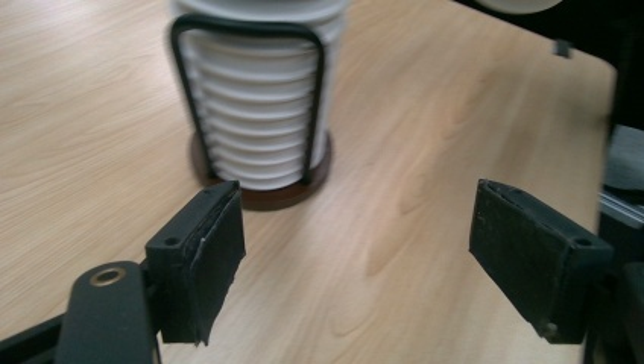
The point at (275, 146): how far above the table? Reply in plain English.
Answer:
Measured up from the table, the point at (275, 146) is at 5.0cm.
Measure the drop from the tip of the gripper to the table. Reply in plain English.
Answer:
To bring its tips level with the table, the hand must descend 10.3cm.
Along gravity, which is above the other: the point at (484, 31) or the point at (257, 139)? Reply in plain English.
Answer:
The one that's higher is the point at (257, 139).
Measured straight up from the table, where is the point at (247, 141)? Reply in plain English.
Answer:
Measured up from the table, the point at (247, 141) is at 5.4cm.
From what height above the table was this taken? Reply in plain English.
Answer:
The lens's height over the table is 19.6cm.
